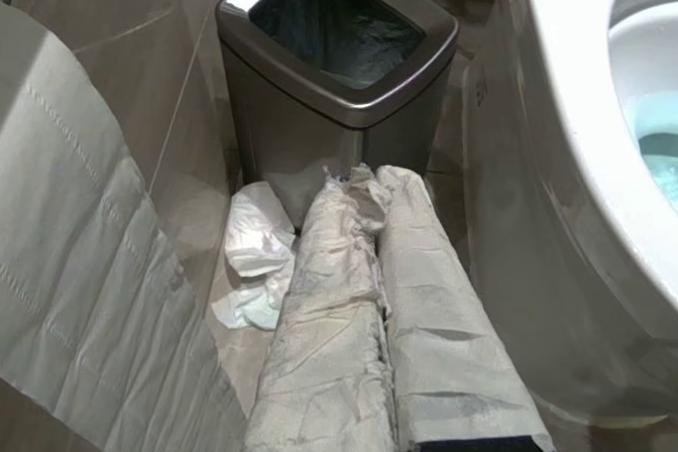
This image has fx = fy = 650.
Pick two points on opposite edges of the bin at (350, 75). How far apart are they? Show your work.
Physical span ≈ 25.6 cm
Endpoints: (230, 97), (454, 57)
Span in pixels = √((454 − 230)² + (97 − 57)²) = 228 px
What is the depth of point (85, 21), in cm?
43.8
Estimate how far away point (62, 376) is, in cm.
25.0
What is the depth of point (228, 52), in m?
0.705
